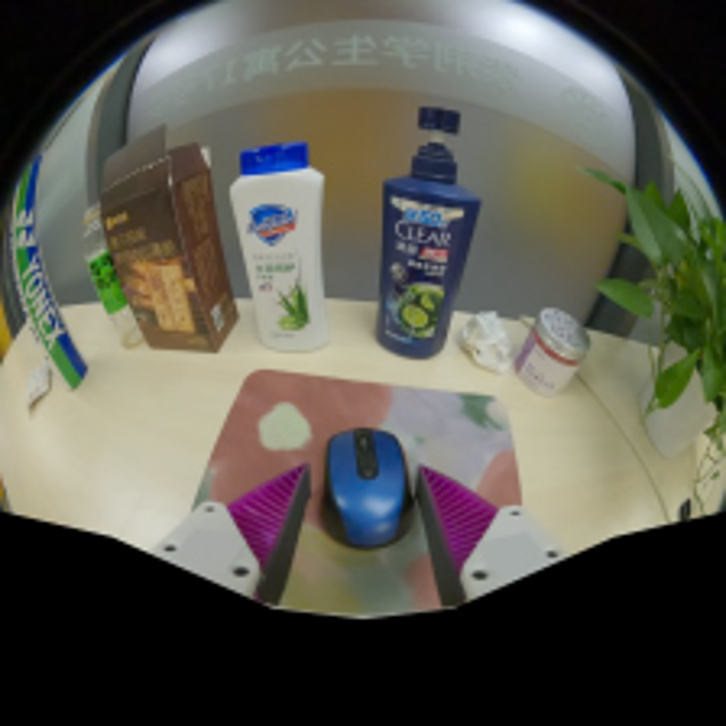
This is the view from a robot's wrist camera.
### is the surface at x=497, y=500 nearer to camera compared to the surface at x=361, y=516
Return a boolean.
false

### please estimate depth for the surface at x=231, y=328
318 millimetres from the camera.

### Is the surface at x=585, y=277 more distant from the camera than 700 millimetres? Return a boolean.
false

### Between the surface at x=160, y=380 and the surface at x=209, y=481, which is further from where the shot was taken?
Looks like the surface at x=160, y=380.

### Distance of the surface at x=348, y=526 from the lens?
149 millimetres.

